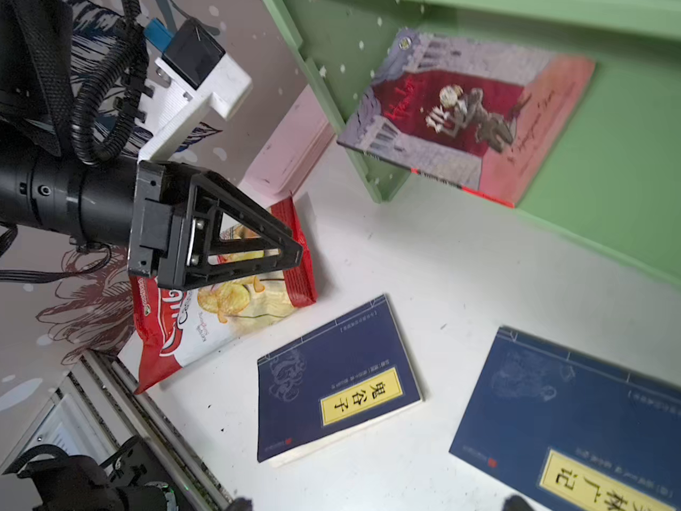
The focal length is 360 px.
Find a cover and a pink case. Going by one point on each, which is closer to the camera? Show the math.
Cover: pixel (467, 105), depth: about 32.2 cm
Pink case: pixel (293, 150), depth: about 55.3 cm
Compare the depths: 32.2 < 55.3
Closer to the camera: cover
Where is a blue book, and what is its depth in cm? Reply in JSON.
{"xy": [599, 439], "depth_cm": 30.8}
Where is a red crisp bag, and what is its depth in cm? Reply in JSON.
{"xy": [186, 323], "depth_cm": 47.1}
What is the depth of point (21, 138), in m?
0.215
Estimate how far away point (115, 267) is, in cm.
58.1
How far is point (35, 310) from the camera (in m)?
0.522
